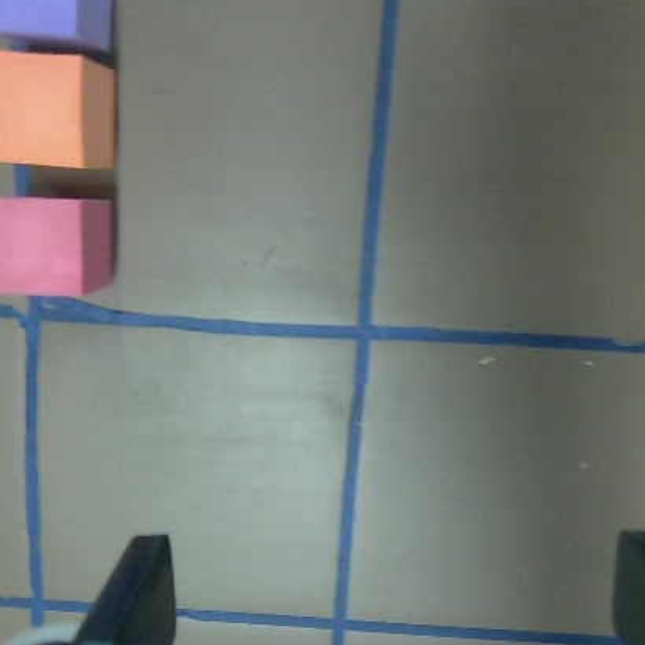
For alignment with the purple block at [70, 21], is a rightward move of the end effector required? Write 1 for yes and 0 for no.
0
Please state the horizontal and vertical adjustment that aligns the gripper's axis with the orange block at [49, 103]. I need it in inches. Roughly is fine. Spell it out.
Left: seven inches / up: five inches
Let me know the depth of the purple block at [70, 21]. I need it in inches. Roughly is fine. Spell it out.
Fifteen inches
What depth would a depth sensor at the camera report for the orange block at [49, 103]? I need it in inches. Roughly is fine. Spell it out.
Sixteen inches
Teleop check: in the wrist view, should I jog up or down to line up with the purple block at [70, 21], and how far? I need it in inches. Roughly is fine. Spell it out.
Up: seven inches
